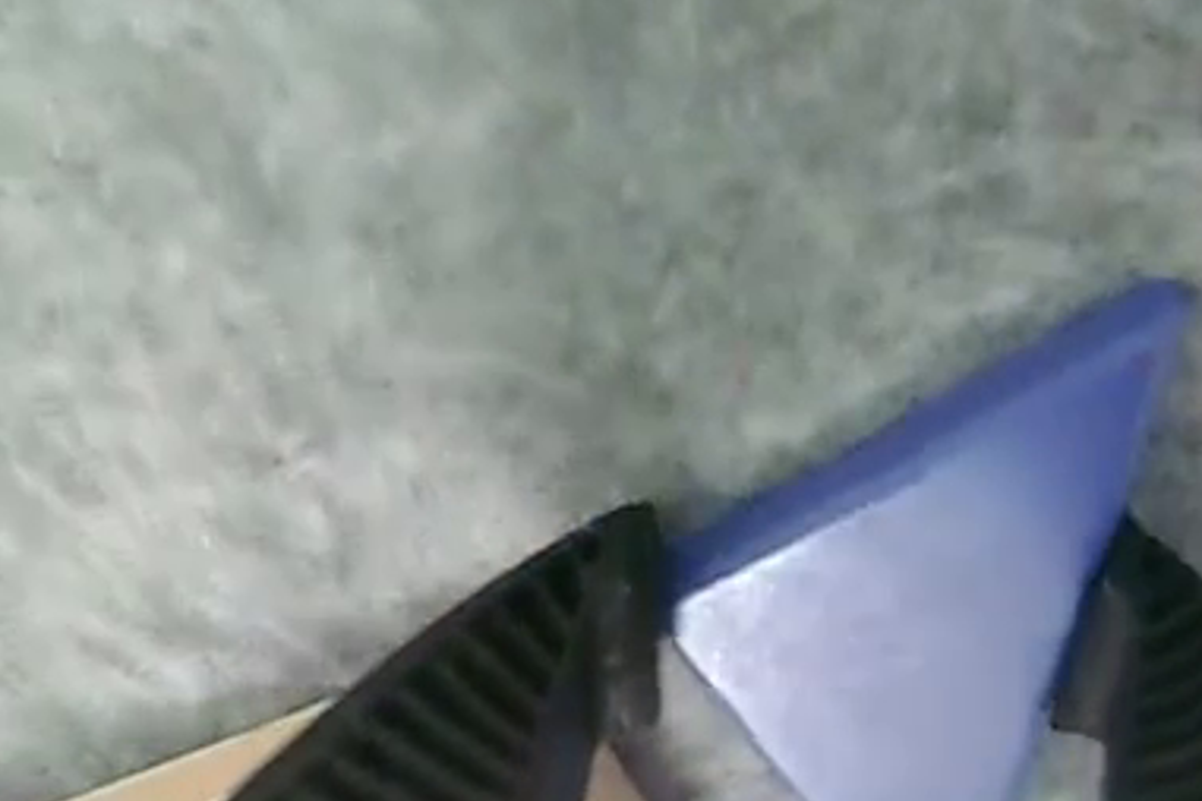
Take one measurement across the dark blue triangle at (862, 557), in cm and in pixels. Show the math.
Physical size ≈ 3.2 cm
Edges: (728, 508), (1074, 635)
Size in the image = √((1074 − 728)² + (635 − 508)²) = 369 px
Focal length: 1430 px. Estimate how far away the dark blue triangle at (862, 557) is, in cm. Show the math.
Distance = focal length × physical size ÷ size in the image = 1430 × 3.2 ÷ 369 = 12.4 cm
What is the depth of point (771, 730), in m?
0.128
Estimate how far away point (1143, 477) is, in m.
0.126
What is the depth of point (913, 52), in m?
0.111
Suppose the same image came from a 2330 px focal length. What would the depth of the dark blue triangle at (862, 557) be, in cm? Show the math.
Distance = focal length × physical size ÷ size in the image = 2330 × 3.2 ÷ 369 = 20.2 cm
